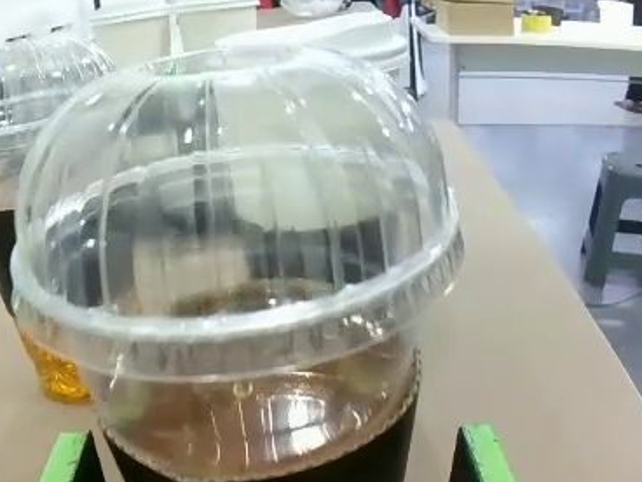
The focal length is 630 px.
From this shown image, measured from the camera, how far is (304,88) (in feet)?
0.347

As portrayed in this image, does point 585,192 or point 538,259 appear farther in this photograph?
point 585,192

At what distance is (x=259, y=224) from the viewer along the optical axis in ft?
0.317

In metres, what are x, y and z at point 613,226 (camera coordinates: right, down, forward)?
(1.011, -0.057, 2.029)

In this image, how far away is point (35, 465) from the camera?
26.0 cm

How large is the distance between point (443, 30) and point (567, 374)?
1.479m

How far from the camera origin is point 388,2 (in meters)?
3.776

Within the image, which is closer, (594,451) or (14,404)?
(594,451)

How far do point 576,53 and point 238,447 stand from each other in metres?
1.738

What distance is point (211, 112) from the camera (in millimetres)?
101

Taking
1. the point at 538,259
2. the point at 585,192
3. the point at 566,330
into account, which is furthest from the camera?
the point at 585,192

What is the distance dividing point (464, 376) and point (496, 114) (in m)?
4.143

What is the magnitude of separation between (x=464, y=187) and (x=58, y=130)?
0.480m

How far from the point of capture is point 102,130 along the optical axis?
0.331 ft

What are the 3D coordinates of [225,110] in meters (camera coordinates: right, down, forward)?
(-0.015, -0.021, 0.101)

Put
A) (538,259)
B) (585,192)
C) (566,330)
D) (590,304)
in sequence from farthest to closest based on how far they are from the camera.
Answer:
(585,192) → (590,304) → (538,259) → (566,330)

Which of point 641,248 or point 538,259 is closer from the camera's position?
point 538,259

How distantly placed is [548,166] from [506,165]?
0.765 feet

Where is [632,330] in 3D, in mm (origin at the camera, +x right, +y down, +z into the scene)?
(1004, 279, 1850)

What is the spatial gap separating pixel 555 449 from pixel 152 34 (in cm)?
53.4

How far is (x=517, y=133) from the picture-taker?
12.865 ft

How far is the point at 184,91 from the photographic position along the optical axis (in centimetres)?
10.2

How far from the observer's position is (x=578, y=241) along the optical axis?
2439 millimetres
